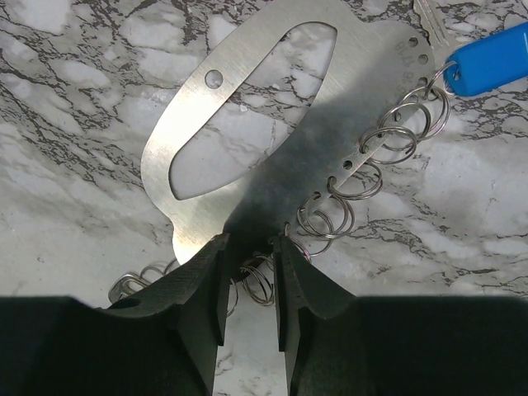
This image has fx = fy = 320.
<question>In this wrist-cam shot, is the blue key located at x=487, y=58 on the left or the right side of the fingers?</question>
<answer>right</answer>
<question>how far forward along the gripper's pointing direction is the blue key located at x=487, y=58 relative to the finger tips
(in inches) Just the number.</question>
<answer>2.2</answer>
